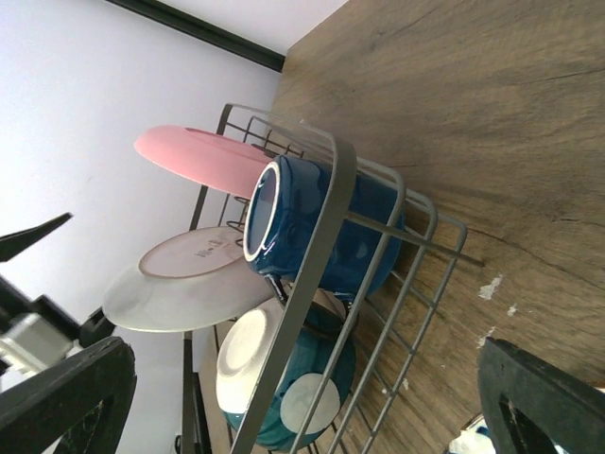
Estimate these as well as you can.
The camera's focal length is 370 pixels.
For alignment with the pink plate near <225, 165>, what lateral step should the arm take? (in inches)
My estimate is 2.7 inches to the left.

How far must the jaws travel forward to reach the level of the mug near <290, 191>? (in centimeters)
About 14.0 centimeters.

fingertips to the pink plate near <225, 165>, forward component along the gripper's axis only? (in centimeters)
23.0 centimeters along the approach axis.

